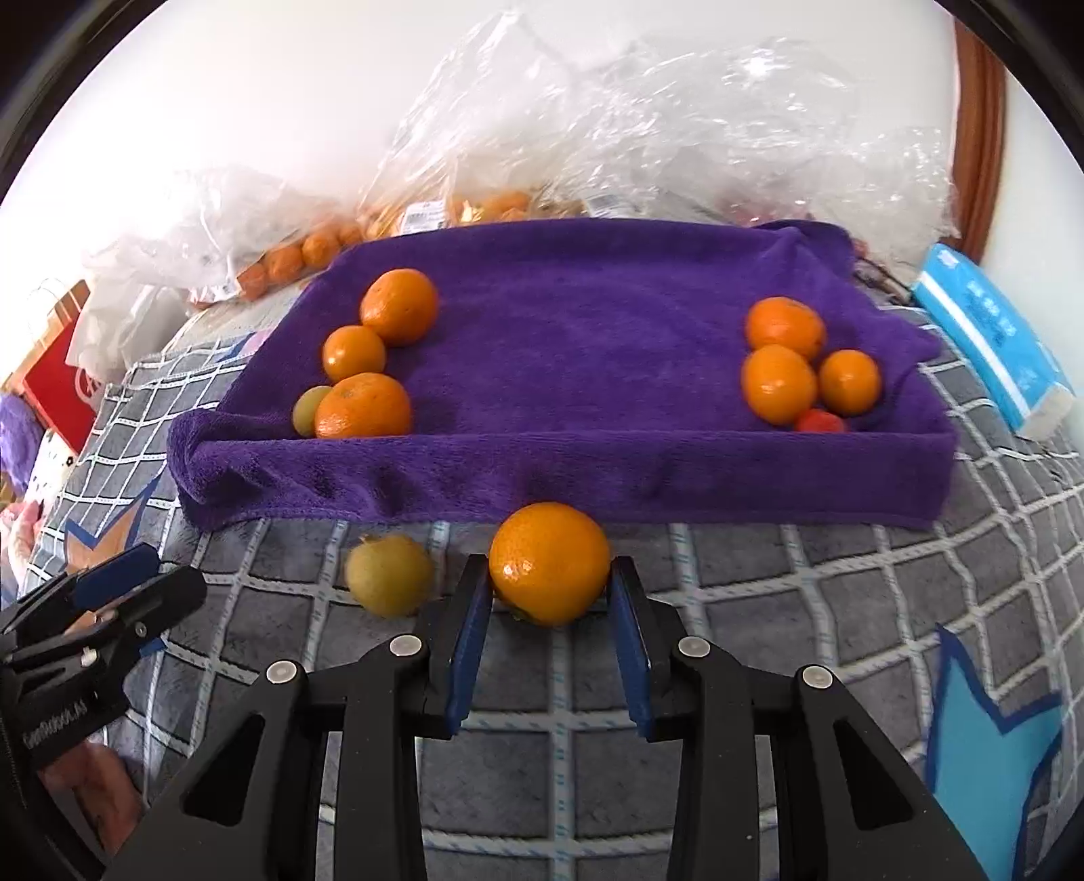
The camera sees the loose yellow-green fruit at a depth of 112 millimetres.
The purple towel-lined tray at (x=610, y=475) and the checked cloth at (x=746, y=610) are 62 millimetres apart.
In reality, the orange is 32 millimetres wide.
